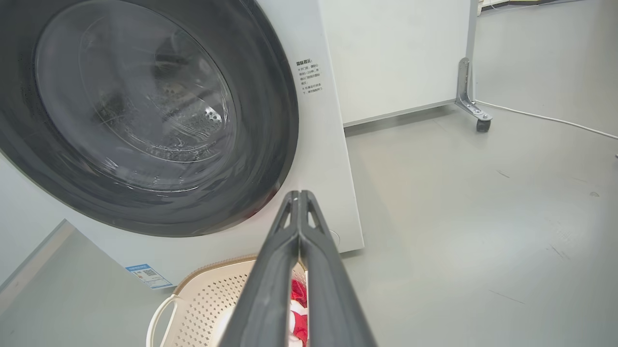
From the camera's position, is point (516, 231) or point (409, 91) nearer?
point (516, 231)

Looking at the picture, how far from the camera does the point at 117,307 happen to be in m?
0.679

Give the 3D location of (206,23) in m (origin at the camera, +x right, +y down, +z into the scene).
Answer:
(-0.135, -0.219, 0.304)

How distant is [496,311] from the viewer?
451 mm

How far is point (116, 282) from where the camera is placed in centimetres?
76.3

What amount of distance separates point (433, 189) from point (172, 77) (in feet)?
2.423

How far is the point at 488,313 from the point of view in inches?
17.78

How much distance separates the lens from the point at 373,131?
45.40 inches

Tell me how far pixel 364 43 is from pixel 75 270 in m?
1.392

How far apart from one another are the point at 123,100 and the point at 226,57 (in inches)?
8.37

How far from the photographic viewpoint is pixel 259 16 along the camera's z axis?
0.970 feet

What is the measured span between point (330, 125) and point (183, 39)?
0.248m

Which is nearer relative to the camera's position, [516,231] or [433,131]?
[516,231]

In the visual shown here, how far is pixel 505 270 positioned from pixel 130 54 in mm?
814

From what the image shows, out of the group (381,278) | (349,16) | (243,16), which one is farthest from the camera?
(349,16)

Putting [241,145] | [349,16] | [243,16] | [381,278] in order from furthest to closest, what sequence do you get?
[349,16]
[381,278]
[241,145]
[243,16]

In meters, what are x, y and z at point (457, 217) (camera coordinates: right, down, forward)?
(0.405, 0.073, 0.646)

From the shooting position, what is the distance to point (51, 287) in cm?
82.0

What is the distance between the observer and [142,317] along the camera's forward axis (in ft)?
2.070

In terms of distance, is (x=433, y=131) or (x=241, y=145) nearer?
(x=241, y=145)

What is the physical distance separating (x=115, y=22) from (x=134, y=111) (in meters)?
0.137

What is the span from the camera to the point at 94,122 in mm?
404

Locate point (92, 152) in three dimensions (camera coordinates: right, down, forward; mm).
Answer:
(-395, -70, 418)
